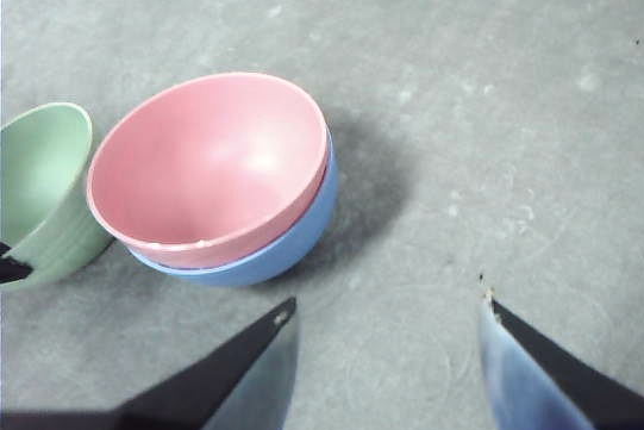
1. What advance is still needed to bring the fingertips level with the red bowl seen at x=208, y=166? Give it in mm.
274 mm
2. What is the distance that the fingertips are from the blue bowl seen at x=299, y=238? Give it in mm.
194 mm
3. teleop check: sideways distance from claw to the red bowl seen at x=208, y=166? Give it in mm.
136 mm left
4. The green bowl seen at x=42, y=185: how far in front of the fingers, along the direction the hand points? Give it in mm.
323 mm
5. Work out how far left or right the green bowl seen at x=42, y=185 is from the claw. Give it in mm.
298 mm left
